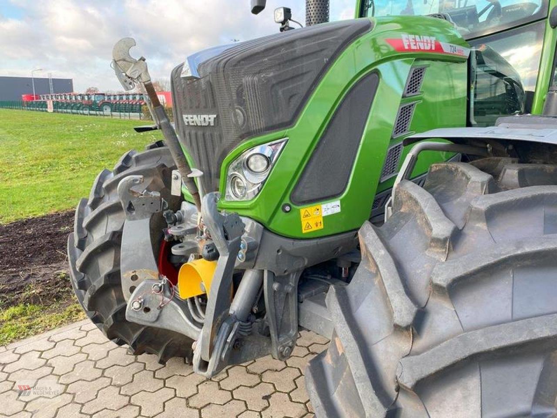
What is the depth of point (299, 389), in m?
2.930
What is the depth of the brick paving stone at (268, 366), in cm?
325.4
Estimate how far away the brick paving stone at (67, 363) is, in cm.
334.6
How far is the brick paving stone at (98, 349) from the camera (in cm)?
348.4
